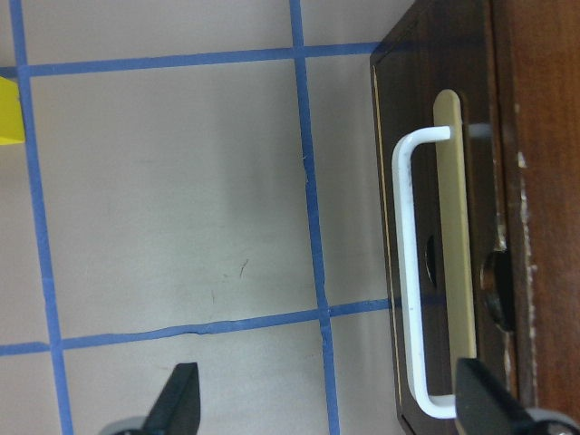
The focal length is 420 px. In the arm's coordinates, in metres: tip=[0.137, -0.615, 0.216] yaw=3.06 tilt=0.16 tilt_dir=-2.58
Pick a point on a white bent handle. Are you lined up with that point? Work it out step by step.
White bent handle: pixel (439, 407)
Spot straight below the gripper: (276, 277)
Error right in the picture ≈ 0.079 m
Error up in the picture ≈ -0.052 m
Picture right, in the arm's axes = (cos(yaw), sin(yaw)) = (cos(3.06), sin(3.06)) = (-0.997, 0.082)
Picture up, in the arm's axes = (-sin(yaw), cos(yaw)) = (-0.082, -0.997)
Move = error right × picture right + error up × picture up = 0.079 × (-0.997, 0.082) + (-0.052) × (-0.082, -0.997) = (-0.074, 0.058) m
Goal = tip + move = (0.137, -0.615) + (-0.074, 0.058) = (0.063, -0.557) m
Length of the move = √((-0.074)² + 0.058²) = 0.094 m
Lined up (within 0.02 m)? 0.094 ≥ 0.02, so no
